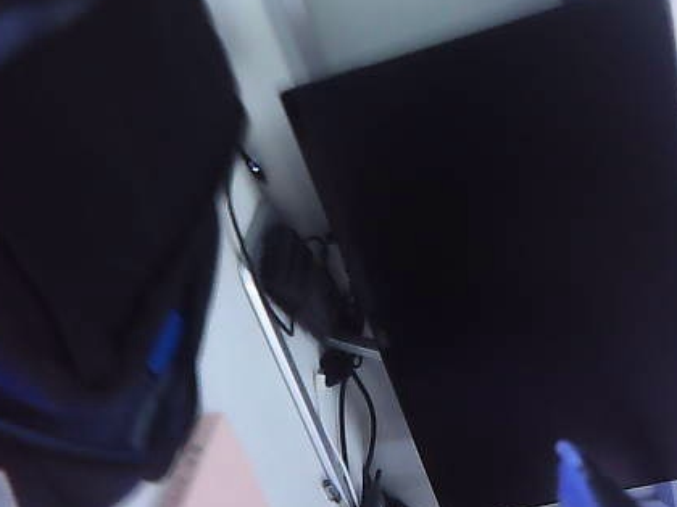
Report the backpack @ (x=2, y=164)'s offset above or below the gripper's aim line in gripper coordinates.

Down: 0.049 m

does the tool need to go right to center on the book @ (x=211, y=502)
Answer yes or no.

No

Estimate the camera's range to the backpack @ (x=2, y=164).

Roughly 0.276 m

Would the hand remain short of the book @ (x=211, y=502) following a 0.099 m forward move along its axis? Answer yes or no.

Yes

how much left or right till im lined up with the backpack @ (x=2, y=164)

Left: 0.124 m

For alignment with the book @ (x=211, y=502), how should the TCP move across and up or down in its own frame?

Left: 0.082 m; down: 0.324 m

